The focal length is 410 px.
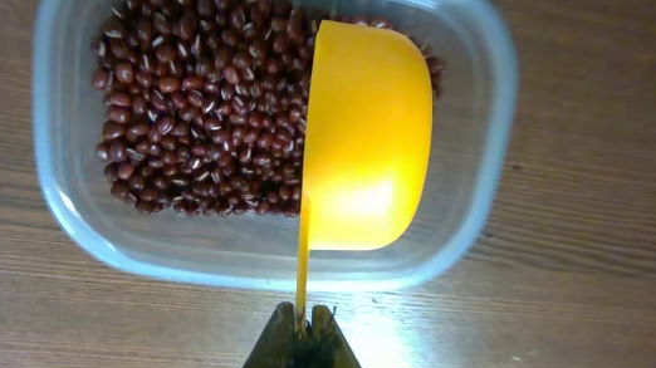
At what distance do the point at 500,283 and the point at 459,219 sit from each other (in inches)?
2.12

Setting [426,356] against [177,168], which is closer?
[177,168]

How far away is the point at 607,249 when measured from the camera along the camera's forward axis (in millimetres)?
268

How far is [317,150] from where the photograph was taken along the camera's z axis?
0.136 m

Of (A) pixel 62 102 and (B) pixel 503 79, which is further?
(B) pixel 503 79

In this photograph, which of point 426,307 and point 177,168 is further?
point 426,307

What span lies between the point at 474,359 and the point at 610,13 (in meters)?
0.222

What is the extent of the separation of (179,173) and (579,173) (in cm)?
22.9

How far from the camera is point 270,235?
225 millimetres

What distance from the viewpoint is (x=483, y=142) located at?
234 millimetres

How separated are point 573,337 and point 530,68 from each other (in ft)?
0.596

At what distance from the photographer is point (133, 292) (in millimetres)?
220

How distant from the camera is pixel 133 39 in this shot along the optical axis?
0.500 feet

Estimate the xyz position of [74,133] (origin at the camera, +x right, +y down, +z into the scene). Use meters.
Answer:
(-0.126, -0.025, 0.195)

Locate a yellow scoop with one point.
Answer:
(368, 138)

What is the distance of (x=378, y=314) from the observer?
250 mm

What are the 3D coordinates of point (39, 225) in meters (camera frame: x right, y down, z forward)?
(-0.149, 0.021, 0.202)

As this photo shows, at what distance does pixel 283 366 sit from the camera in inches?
2.56
